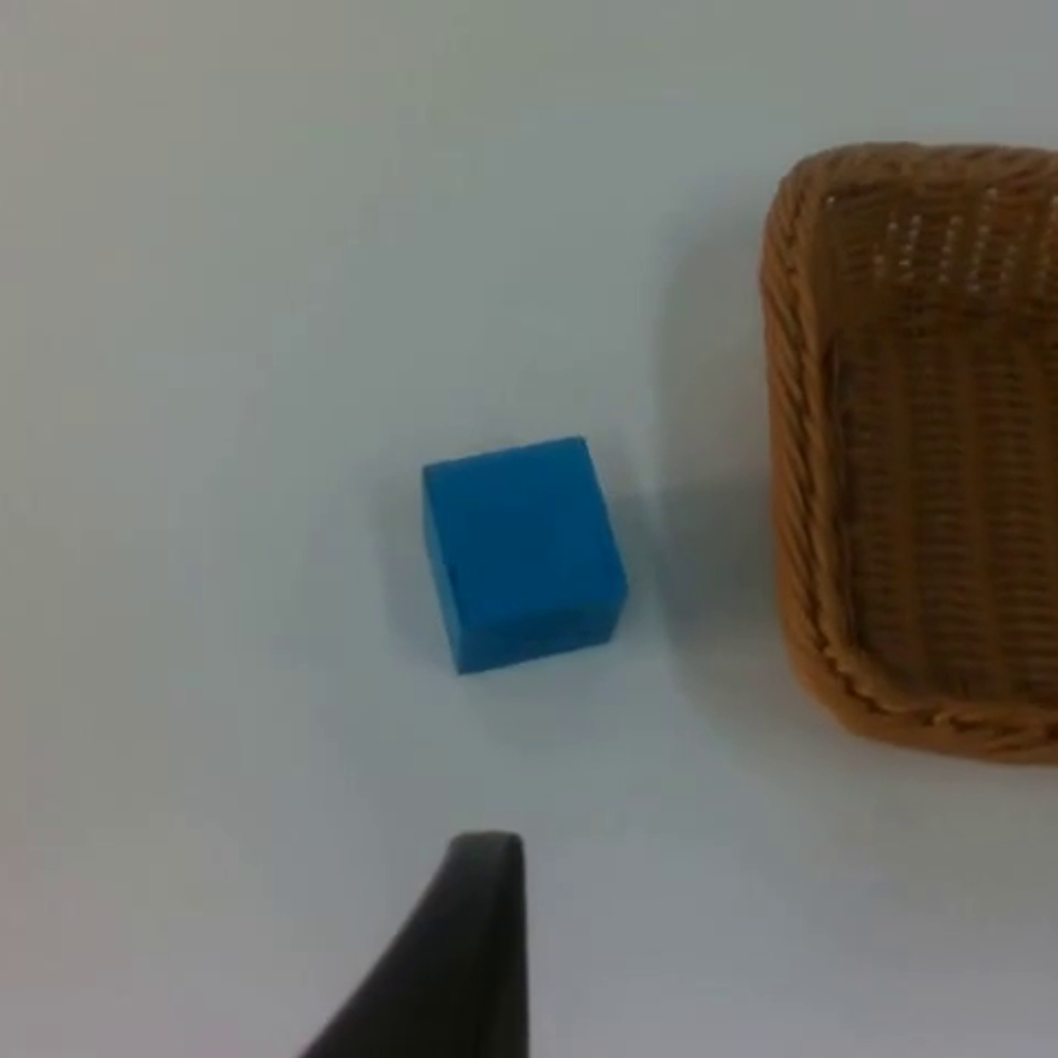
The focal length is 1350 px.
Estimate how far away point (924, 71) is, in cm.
52.5
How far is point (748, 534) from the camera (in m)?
0.438
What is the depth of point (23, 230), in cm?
46.3
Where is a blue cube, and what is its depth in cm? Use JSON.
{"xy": [519, 554], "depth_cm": 37.6}
